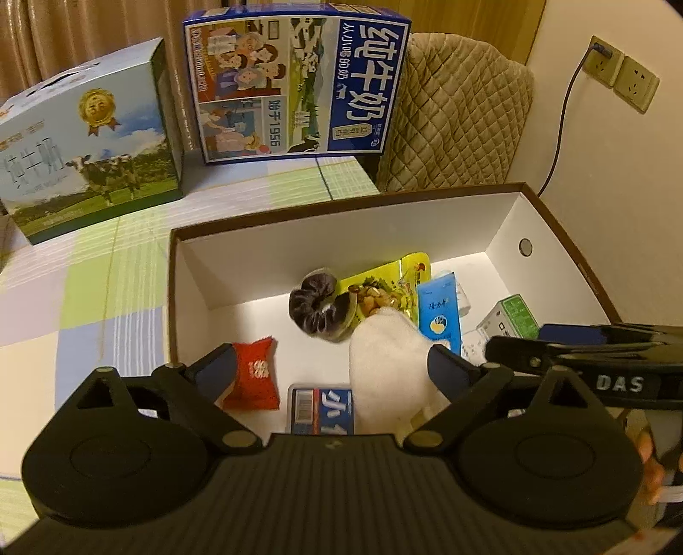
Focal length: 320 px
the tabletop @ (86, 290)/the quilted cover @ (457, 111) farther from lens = quilted cover
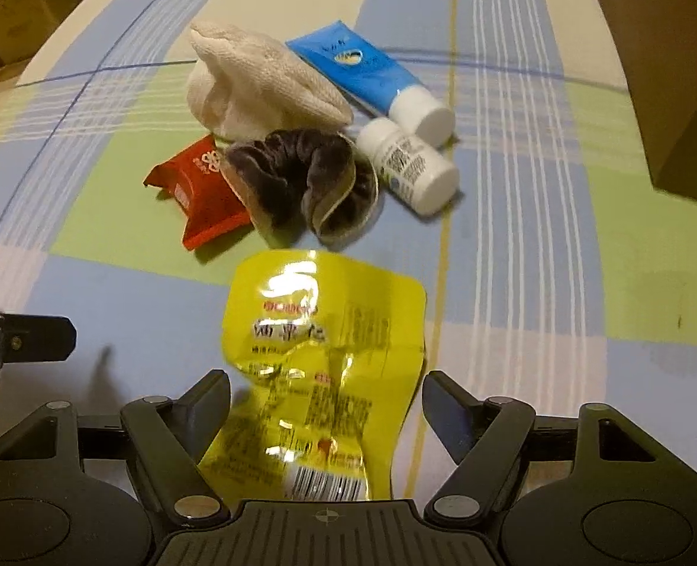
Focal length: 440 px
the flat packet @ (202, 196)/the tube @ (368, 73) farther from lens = tube
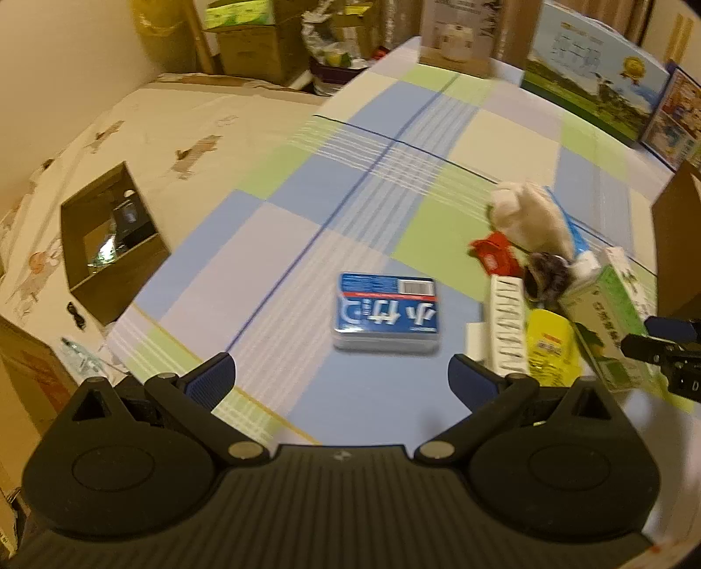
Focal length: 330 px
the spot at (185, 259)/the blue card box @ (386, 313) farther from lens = spot at (185, 259)
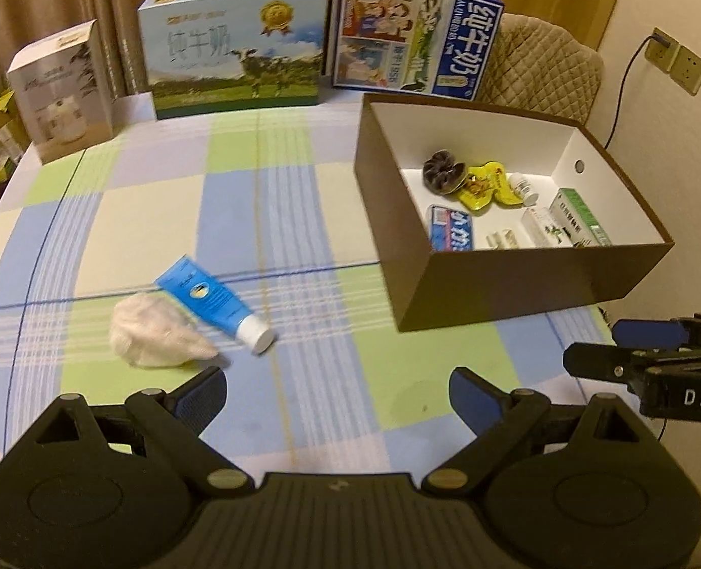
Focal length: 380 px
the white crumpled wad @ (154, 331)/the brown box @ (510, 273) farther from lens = brown box
